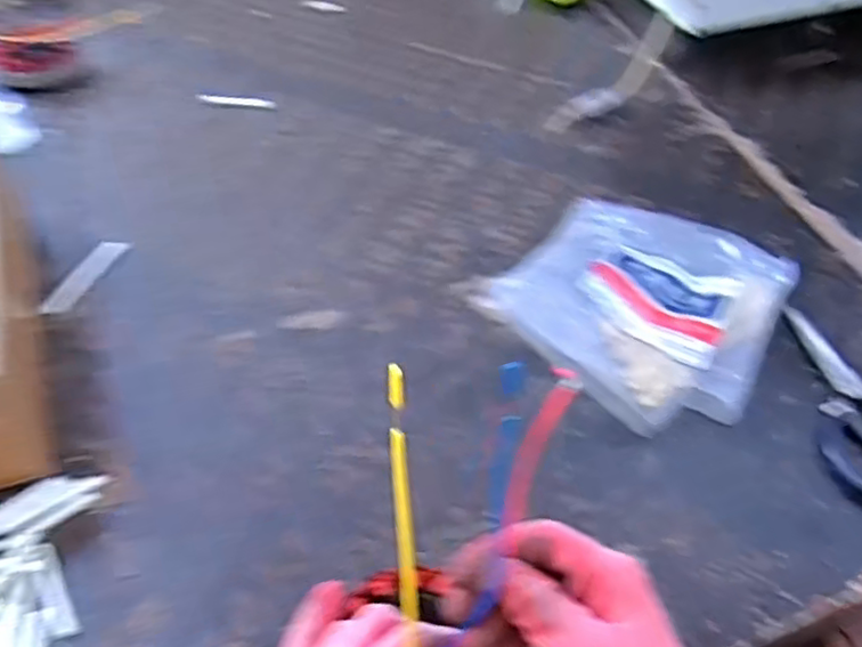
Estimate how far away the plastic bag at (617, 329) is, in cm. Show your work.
Edge pixels: (476, 289), (748, 402)
Actual span ≈ 24.0 cm
Span in pixels = √((748 − 476)² + (402 − 289)²) = 295 px
Focal length ≈ 750 px
Depth = focal length × actual span ÷ span in pixels = 750 × 24.0 ÷ 295 = 61.0 cm
